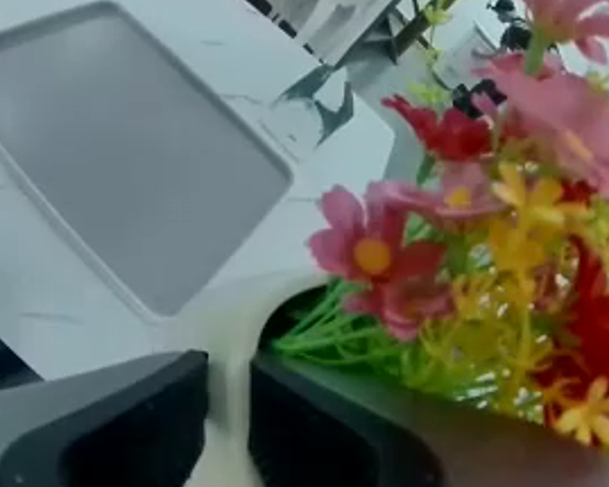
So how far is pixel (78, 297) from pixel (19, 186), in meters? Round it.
0.13m
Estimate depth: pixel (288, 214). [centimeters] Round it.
45cm
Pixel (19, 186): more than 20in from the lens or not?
No
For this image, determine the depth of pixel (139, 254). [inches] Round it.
12in
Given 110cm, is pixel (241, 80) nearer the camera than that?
Yes
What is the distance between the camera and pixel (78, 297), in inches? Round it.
11in
